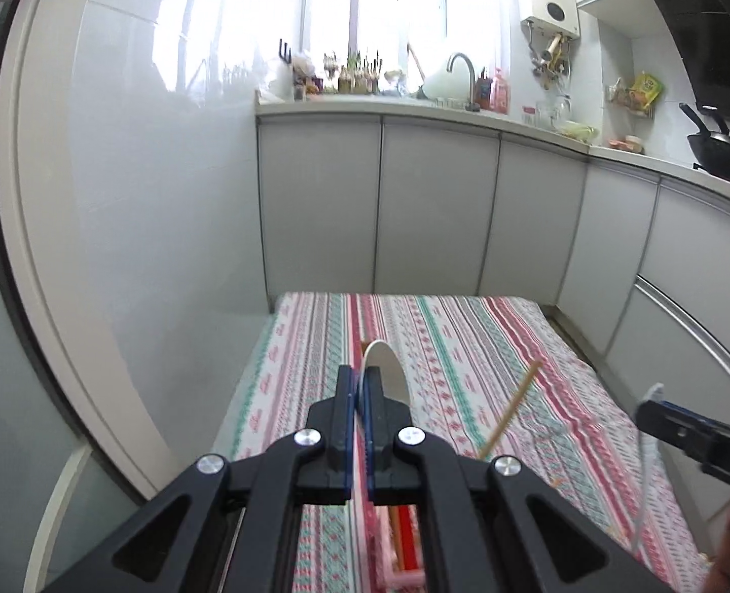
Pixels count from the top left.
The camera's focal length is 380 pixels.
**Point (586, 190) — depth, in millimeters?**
1059

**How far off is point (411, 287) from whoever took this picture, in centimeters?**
115.3

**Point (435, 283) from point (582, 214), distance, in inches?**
28.1

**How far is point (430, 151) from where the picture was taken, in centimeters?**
95.2

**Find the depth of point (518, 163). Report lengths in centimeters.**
99.1

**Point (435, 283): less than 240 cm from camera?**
Yes.

